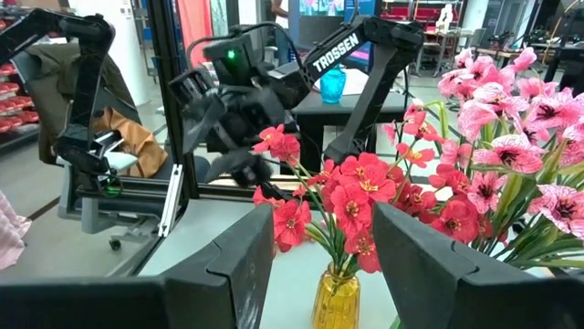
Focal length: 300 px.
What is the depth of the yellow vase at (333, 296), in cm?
40.7
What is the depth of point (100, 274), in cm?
156.7
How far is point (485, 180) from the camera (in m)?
0.207
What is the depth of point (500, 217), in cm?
21.8
